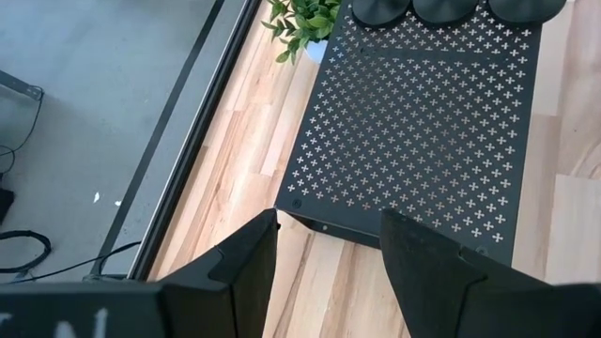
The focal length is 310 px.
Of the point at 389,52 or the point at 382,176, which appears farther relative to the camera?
the point at 389,52

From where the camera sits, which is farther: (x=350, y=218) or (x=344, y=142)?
(x=344, y=142)

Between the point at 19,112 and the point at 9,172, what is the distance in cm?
48.1

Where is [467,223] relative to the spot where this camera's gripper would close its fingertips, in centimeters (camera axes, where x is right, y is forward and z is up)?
(13.0, 14.8, -2.5)

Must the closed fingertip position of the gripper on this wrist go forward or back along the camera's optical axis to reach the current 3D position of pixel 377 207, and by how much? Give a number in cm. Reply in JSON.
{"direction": "forward", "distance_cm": 17.3}

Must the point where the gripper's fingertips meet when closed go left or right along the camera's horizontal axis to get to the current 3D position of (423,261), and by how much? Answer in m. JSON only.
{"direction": "right", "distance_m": 0.020}

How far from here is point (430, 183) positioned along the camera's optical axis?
277 mm

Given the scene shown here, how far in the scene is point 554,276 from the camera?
0.34m

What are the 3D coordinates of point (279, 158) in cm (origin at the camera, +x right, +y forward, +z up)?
(-3.8, 48.6, 2.2)

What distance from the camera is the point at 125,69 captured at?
6.529 ft

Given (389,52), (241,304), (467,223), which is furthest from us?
(389,52)

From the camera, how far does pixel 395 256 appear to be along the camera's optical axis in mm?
91

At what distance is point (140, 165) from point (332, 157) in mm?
1652

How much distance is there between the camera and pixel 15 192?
1.87m

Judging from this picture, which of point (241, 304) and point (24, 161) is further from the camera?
point (24, 161)

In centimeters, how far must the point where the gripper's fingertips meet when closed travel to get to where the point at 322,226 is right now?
32.0

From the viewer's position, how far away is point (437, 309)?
0.07 metres

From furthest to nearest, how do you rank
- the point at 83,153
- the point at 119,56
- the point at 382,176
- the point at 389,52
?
1. the point at 119,56
2. the point at 83,153
3. the point at 389,52
4. the point at 382,176

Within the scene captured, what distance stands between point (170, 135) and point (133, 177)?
0.998 feet

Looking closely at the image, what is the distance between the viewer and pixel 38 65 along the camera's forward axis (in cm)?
226.6

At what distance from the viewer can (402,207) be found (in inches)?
10.88

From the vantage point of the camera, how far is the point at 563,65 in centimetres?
41.1

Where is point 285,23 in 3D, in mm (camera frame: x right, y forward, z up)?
(-26, 458, 226)

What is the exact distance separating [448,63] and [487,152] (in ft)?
0.34

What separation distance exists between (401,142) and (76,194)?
200.6cm

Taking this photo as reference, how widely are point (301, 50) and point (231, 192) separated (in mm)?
279

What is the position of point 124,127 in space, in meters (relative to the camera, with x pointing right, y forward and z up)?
(-1.071, 1.811, 0.269)
